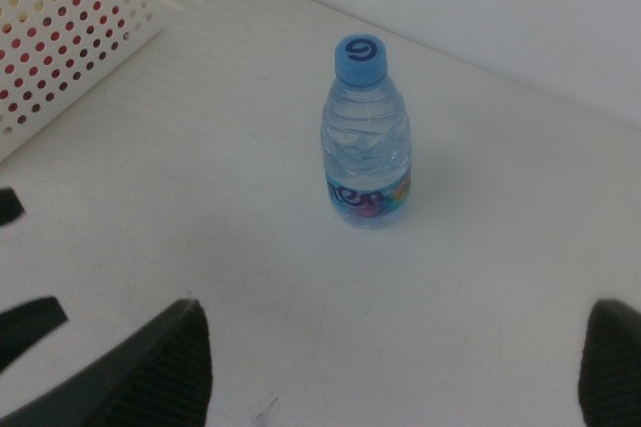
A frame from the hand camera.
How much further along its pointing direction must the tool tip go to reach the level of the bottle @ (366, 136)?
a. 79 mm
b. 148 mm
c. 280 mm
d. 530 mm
c.
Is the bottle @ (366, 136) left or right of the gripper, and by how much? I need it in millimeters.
4 mm left
